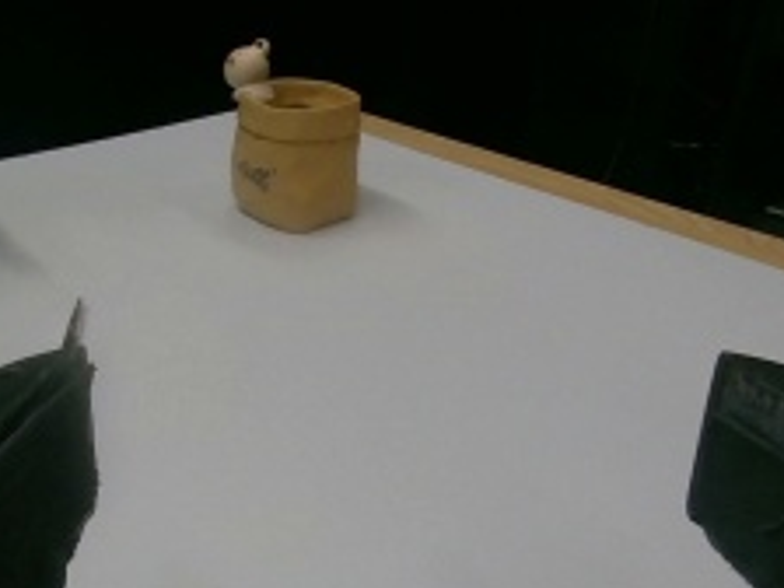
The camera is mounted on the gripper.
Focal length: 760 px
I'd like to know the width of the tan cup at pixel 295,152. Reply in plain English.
Probably around 76 millimetres.
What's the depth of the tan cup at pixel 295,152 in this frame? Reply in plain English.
446 millimetres or so.
